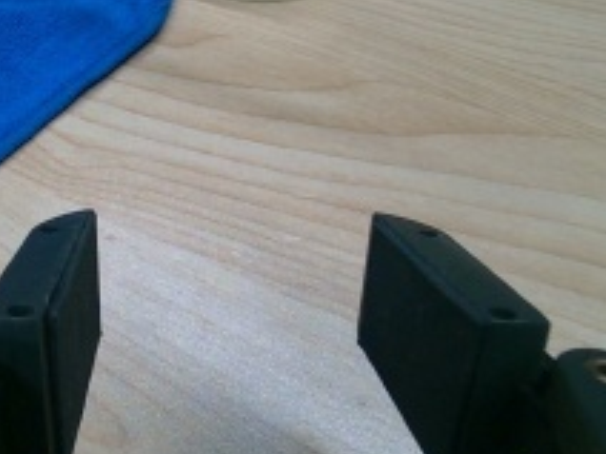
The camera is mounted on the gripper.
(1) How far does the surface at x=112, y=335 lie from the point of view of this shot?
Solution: That's 13.6 cm.
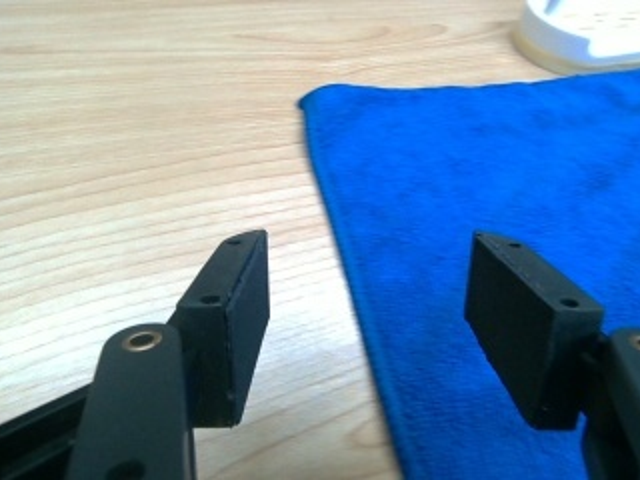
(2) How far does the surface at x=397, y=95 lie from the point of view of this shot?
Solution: That's 22.8 cm.
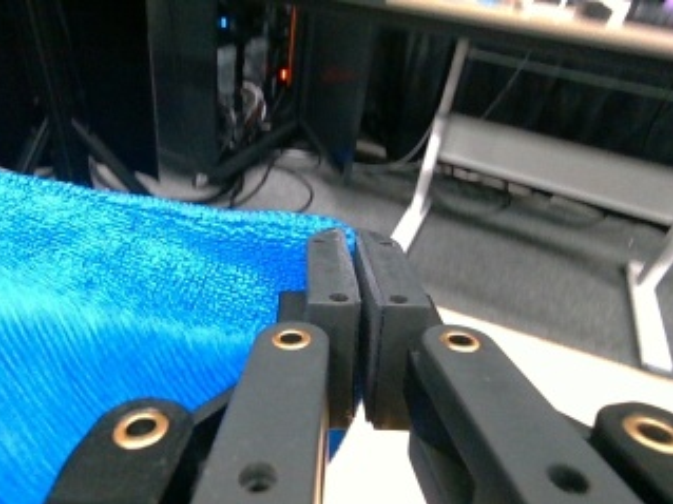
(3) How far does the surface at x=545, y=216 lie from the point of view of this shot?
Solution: That's 178.4 cm.
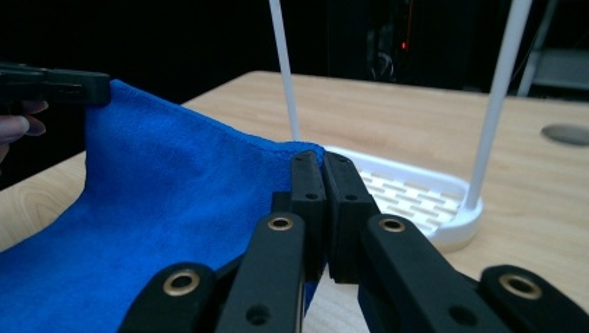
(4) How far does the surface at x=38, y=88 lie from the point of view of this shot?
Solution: That's 22.0 cm.
